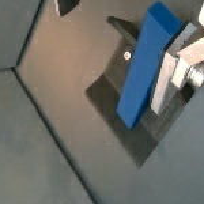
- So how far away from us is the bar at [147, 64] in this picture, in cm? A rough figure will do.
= 23
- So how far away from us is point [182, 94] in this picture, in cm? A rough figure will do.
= 24
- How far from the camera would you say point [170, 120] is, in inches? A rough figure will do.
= 12
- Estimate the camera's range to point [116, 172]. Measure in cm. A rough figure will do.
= 37
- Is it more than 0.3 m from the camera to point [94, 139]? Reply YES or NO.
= YES
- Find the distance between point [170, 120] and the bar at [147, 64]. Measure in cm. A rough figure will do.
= 10
